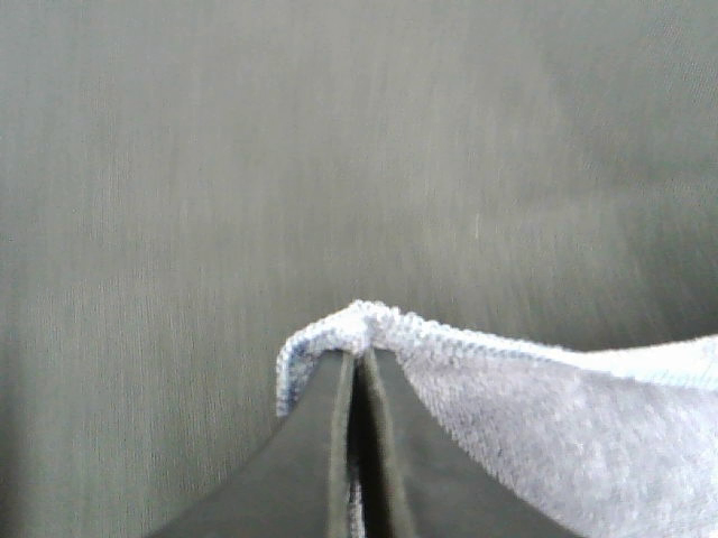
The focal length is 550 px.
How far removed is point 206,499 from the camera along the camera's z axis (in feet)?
0.217

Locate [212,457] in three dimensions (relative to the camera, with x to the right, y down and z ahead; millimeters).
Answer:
(-56, 83, 216)

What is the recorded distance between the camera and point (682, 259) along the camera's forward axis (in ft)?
0.882

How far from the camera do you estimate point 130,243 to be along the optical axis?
26.3 cm

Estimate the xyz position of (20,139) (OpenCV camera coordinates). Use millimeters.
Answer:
(-174, -55, 290)

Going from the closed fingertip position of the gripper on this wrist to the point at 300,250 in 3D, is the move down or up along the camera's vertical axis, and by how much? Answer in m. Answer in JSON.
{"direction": "up", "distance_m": 0.029}

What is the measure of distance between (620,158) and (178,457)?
26.0 cm

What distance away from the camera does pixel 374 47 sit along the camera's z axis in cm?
33.6

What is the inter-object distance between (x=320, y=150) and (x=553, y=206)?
124 millimetres

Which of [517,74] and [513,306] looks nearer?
[513,306]

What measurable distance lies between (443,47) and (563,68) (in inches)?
2.84

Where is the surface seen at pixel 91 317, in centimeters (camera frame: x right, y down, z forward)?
(-11.6, 3.2, 24.3)

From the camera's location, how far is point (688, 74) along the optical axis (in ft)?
1.095

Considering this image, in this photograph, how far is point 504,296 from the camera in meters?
0.255

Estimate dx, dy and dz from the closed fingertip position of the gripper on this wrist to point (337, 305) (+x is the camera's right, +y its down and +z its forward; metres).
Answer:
(-0.009, -0.004, 0.129)

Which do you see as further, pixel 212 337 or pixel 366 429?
pixel 212 337

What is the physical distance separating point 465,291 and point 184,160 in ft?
0.516

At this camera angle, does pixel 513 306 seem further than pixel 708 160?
No

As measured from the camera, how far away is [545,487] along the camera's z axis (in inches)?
8.00

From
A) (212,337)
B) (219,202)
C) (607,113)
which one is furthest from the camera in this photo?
(607,113)

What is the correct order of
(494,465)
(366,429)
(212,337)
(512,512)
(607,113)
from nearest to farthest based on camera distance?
(512,512), (366,429), (494,465), (212,337), (607,113)

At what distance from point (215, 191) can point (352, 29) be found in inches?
5.56

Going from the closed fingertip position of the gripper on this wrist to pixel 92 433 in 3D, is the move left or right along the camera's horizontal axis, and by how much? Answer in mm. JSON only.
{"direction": "left", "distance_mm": 103}

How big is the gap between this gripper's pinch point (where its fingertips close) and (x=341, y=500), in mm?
54

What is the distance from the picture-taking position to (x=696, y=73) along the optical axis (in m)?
0.334

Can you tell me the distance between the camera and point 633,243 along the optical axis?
27.2 centimetres
